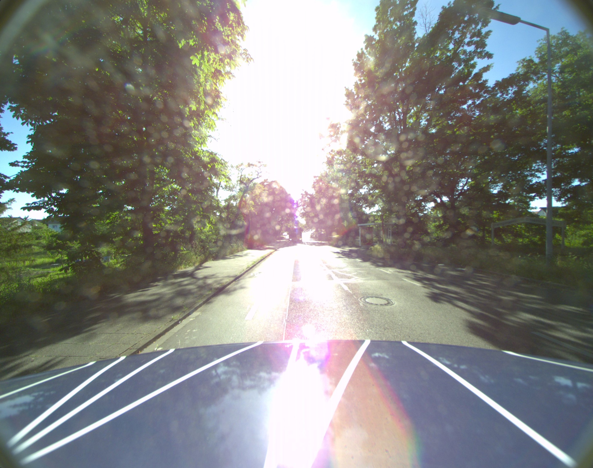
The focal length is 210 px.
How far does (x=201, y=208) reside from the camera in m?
11.2

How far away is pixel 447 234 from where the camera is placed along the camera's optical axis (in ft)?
74.5

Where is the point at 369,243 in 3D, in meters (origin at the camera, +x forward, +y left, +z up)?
(20.06, -6.92, -0.73)

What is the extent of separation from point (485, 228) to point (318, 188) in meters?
18.7

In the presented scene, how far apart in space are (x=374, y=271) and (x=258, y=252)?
477 inches

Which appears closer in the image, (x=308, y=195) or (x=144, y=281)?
(x=144, y=281)

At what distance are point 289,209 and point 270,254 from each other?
27.8 metres

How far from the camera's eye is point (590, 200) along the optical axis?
10.7 meters

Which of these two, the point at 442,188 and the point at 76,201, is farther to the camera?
the point at 442,188

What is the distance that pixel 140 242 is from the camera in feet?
32.0

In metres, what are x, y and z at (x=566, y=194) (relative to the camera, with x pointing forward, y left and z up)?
(10.62, -13.70, 2.15)

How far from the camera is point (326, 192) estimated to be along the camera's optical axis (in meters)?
31.8

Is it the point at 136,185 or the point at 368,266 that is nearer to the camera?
the point at 136,185

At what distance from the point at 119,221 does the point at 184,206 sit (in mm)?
2862

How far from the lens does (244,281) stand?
770 centimetres

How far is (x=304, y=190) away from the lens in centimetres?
4844

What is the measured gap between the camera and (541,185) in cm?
1095

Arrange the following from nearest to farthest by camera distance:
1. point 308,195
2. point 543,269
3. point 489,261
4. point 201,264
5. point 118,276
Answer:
1. point 118,276
2. point 543,269
3. point 489,261
4. point 201,264
5. point 308,195

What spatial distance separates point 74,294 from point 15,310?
1004 millimetres

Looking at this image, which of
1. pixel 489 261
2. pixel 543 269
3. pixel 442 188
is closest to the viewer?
pixel 543 269

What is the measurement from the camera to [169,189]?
38.0ft

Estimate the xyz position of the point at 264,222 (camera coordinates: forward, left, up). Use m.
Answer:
(41.02, 6.46, 2.63)

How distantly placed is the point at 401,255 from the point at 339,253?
6.32m
